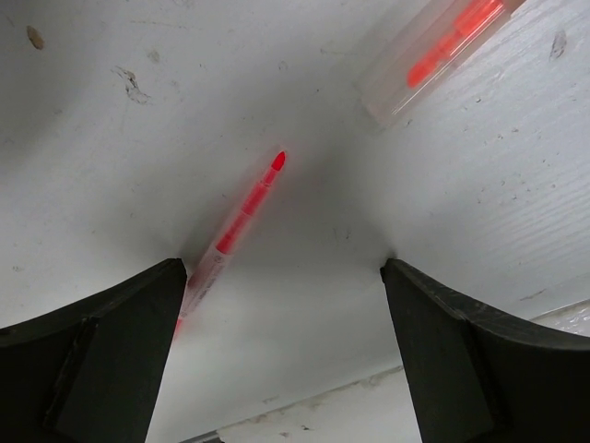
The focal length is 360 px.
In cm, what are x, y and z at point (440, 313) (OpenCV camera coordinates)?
(3.6, 2.2, 9.1)

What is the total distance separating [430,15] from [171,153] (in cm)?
8.6

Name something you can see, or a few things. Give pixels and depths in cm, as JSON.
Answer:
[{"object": "worktop", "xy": [111, 138], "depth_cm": 11.7}]

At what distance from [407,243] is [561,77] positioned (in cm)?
7.0

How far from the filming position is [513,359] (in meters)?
0.060

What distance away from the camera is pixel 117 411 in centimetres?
9.5

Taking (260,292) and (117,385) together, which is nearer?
(117,385)

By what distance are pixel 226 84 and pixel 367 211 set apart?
0.064 m

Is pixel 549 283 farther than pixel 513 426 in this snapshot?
Yes

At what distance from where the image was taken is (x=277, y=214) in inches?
5.26

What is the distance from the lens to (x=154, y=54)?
0.101 metres

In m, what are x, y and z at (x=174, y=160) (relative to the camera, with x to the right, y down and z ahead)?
(-0.041, -0.022, 0.121)

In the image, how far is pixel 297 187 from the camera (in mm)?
126

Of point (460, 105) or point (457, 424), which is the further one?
point (460, 105)

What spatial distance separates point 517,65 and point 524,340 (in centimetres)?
7.5

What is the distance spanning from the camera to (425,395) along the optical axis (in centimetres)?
10.2

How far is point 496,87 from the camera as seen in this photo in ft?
0.333

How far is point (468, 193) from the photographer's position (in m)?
0.124
